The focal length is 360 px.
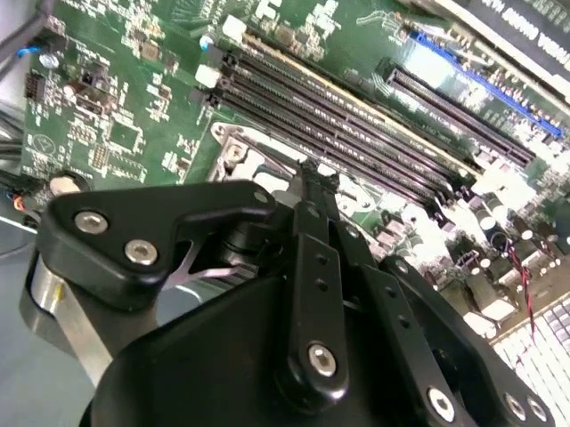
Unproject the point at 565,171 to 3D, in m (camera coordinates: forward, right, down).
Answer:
(0.191, 0.154, -0.022)

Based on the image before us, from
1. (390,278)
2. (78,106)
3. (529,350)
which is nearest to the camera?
(390,278)

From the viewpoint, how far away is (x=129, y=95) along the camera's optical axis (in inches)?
7.05

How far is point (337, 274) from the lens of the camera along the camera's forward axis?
0.09 m

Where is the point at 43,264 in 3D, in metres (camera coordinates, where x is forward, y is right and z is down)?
(0.072, -0.050, 0.011)

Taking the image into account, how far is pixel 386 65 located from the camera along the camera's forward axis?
0.16m

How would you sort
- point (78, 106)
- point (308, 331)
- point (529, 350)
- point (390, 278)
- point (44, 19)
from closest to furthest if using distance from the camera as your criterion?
1. point (308, 331)
2. point (390, 278)
3. point (44, 19)
4. point (78, 106)
5. point (529, 350)

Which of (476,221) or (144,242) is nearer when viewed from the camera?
(144,242)

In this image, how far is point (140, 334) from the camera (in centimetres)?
6.8

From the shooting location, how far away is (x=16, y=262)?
0.21 m

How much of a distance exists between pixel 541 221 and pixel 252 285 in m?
0.21

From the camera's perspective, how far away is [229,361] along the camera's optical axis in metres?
0.06

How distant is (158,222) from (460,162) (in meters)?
0.13

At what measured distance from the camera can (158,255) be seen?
74 millimetres

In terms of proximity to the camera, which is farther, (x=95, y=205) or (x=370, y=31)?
(x=370, y=31)

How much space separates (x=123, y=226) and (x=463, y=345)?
89 mm

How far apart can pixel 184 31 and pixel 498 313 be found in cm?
23.8

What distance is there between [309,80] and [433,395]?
14.1 centimetres

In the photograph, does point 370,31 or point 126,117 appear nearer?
point 370,31

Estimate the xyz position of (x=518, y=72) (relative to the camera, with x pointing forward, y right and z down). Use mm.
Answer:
(97, 66, -39)

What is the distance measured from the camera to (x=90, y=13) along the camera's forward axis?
158mm

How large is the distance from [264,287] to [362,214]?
14.1cm

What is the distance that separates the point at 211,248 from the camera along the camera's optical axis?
10.7 cm
